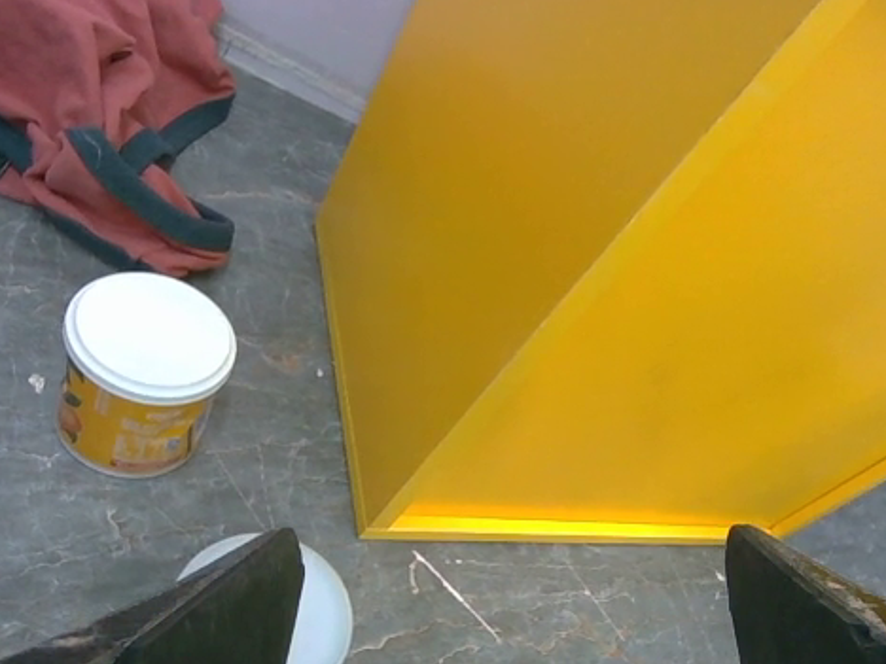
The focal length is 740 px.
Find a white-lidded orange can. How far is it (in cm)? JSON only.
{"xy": [150, 345], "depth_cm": 30.5}
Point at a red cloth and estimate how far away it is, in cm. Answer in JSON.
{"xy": [82, 74], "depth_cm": 37.3}
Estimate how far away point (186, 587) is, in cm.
11.1
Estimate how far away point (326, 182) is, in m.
0.535
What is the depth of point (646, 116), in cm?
23.1
